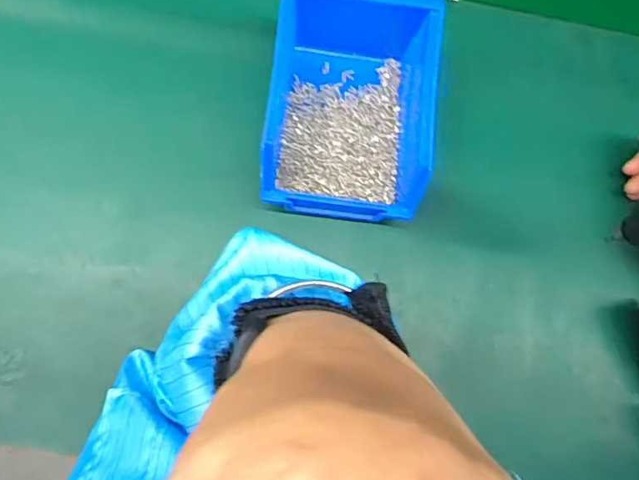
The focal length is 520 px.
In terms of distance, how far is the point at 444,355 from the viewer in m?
0.390

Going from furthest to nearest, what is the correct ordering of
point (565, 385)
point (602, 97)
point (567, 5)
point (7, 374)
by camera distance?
point (567, 5), point (602, 97), point (565, 385), point (7, 374)

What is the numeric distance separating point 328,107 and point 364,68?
43 millimetres

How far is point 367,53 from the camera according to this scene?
15.87 inches

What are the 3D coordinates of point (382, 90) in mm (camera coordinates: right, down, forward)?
(49, -114, 401)

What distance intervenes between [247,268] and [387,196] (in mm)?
180

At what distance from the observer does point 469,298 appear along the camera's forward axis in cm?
39.4

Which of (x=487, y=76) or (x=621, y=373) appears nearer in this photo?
(x=621, y=373)

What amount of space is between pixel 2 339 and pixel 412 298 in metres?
0.292

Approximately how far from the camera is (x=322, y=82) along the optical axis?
0.399m

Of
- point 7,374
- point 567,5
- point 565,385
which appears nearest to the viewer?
point 7,374

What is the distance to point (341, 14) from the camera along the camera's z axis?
0.371 meters

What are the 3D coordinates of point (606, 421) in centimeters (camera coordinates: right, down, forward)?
(21.7, 13.7, 38.9)

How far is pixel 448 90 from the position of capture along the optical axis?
44.5 centimetres

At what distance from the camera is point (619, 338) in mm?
410

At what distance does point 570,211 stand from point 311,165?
8.73 inches

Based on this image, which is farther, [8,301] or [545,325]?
[545,325]

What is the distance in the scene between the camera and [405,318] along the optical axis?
387 mm

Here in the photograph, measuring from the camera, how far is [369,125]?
0.390 meters

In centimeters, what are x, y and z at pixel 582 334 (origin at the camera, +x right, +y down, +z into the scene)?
(20.7, 7.4, 40.8)

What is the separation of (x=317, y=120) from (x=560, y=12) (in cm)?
64.3

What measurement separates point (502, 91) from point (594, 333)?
21.4 cm
